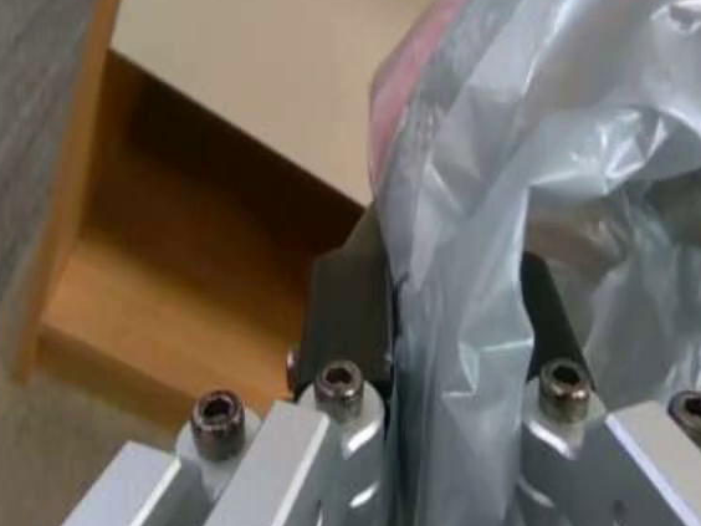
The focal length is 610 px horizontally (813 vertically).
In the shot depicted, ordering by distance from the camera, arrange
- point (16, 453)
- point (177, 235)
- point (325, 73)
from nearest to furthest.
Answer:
point (325, 73) < point (16, 453) < point (177, 235)

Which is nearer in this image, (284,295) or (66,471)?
(66,471)

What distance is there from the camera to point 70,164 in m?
0.40

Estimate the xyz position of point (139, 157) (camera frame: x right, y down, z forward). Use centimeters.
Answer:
(-20.9, -7.9, 60.1)

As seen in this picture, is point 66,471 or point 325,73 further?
point 66,471

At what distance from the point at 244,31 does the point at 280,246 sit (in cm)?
32.1

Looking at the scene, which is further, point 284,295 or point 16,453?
point 284,295

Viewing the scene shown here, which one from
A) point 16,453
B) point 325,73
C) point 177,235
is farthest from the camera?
point 177,235

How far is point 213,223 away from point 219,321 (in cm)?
9.2

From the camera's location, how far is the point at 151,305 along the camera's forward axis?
20.67 inches

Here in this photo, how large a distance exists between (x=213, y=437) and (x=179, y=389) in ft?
1.42

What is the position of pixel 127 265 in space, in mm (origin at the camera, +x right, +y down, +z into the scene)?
(-194, 1, 532)

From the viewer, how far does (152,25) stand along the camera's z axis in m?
0.34

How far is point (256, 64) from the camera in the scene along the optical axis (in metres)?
0.35

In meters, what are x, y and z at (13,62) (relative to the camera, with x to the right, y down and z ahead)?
(-0.376, -0.167, 0.671)

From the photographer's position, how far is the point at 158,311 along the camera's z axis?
0.53 metres

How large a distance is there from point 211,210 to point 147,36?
0.28 metres

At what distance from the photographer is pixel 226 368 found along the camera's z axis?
53.5 centimetres

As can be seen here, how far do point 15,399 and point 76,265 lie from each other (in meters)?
0.09

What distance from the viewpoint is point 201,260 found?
22.80 inches

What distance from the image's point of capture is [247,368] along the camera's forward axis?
547 mm

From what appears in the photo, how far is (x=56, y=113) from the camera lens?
669mm

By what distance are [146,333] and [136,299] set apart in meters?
0.03
